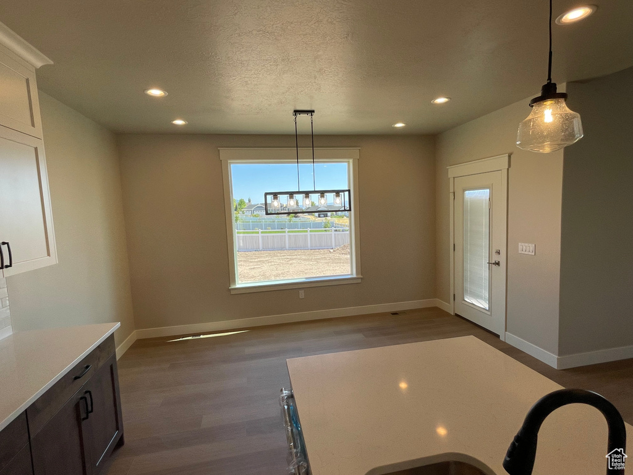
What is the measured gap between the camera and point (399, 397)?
1.27 metres

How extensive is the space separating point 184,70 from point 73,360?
201 cm

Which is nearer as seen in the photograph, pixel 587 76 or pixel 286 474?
pixel 286 474

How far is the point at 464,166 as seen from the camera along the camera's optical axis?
417cm

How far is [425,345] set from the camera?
1.79 m

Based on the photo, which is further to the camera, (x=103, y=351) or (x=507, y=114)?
(x=507, y=114)

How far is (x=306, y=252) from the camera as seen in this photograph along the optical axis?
4809mm

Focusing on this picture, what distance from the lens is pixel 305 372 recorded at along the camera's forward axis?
151 centimetres

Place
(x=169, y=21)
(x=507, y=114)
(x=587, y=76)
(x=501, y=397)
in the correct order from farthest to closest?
(x=507, y=114), (x=587, y=76), (x=169, y=21), (x=501, y=397)

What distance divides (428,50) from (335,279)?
3.28 meters

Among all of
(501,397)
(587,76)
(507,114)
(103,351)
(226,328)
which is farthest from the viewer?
(226,328)

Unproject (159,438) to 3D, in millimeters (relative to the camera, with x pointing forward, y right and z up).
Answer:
(2318, -1188, -1519)

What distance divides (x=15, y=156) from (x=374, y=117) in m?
3.21

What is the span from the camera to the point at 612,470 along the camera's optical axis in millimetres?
597

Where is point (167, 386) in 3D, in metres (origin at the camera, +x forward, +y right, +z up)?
(3.01, -1.46, -1.46)

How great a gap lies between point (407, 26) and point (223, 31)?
42.3 inches

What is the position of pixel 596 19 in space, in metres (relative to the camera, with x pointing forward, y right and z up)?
(1.79, 1.63, 1.27)

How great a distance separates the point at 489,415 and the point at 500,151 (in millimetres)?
3307

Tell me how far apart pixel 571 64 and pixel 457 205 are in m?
2.23

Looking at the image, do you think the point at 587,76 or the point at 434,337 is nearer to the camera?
the point at 587,76

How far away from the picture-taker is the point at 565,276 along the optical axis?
2943 millimetres

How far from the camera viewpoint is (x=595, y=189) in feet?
9.55

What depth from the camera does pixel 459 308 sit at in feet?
14.8
